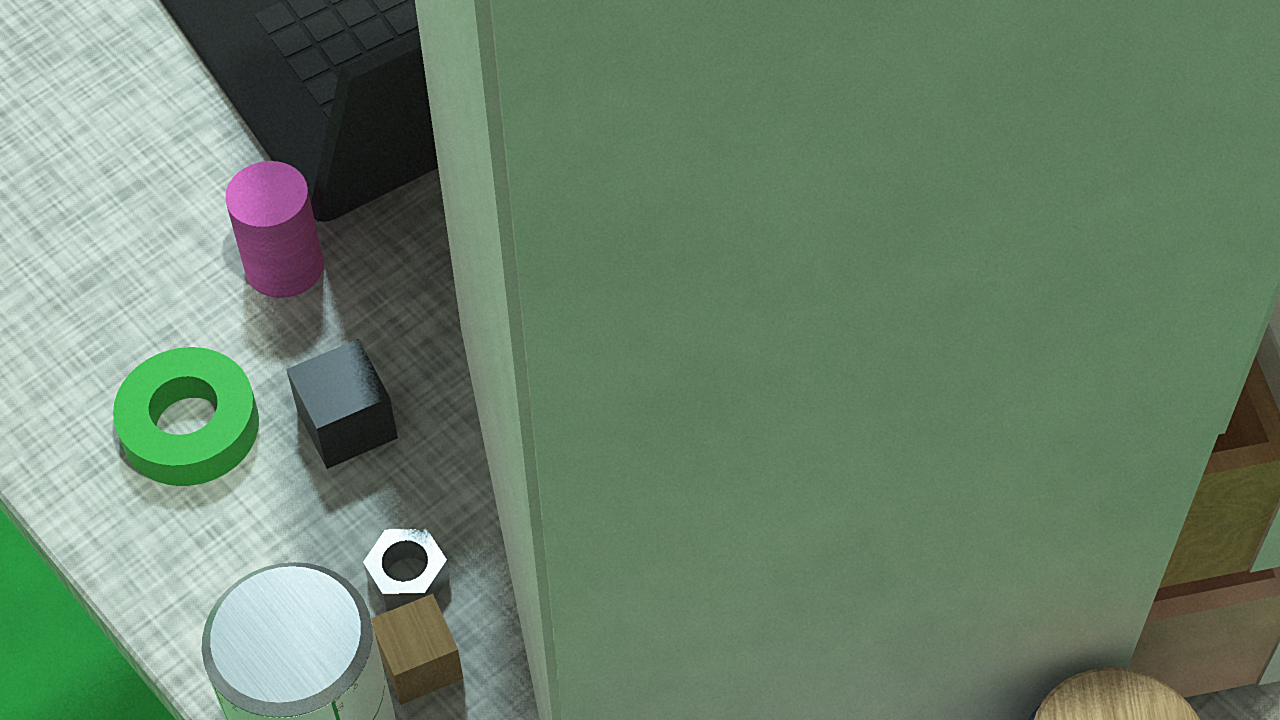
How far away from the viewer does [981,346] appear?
2.202ft

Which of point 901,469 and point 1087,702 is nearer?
point 901,469

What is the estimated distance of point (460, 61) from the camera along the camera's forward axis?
2.037 feet

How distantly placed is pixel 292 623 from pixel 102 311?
0.953ft

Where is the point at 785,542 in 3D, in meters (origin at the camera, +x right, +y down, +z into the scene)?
(0.048, 0.060, 0.749)

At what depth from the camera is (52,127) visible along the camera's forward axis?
1168mm

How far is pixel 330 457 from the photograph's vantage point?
104.8cm

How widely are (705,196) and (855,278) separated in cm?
6.6

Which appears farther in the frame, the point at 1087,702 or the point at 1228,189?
the point at 1087,702

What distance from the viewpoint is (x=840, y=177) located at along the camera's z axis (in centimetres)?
58.6

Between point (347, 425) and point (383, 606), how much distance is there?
0.278 feet

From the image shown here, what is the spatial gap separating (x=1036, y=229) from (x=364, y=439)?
19.38 inches

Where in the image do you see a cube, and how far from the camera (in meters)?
[342, 403], 1.032 meters

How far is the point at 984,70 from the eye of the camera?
561 millimetres

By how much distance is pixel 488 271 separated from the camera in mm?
685

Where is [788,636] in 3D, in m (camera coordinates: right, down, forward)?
(0.053, 0.099, 0.810)

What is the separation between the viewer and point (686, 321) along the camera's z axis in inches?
24.68

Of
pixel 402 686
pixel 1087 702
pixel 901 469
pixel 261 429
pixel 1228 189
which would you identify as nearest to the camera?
pixel 1228 189
